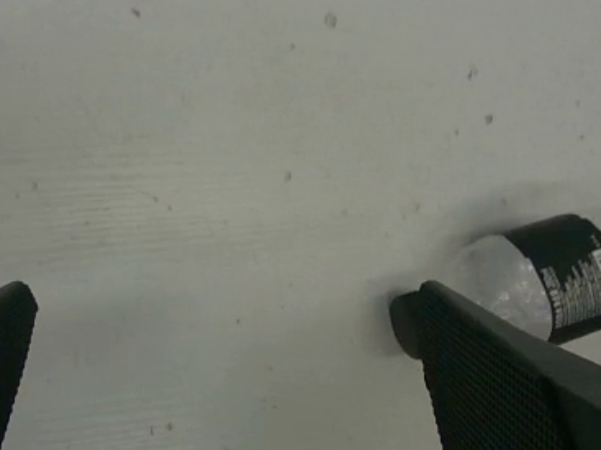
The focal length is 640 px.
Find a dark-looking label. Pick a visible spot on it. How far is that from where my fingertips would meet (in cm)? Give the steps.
Where the fingertips would meet: pixel (215, 325), depth ≈ 14.8 cm
Dark-looking label: pixel (565, 247), depth ≈ 30.0 cm
Ahead = object depth − fingertip depth = 30.0 − 14.8 = 15.2 cm
Right of the fingertips ≈ 15.7 cm
Down from the fingertips ≈ -1.1 cm
Straight-line distance = √(ahead² + right² + down²) = √(15.2² + 15.7² + (-1.1)²) = 21.9 cm
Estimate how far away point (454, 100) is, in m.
0.34
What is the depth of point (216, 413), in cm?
28.7
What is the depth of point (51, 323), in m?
0.26
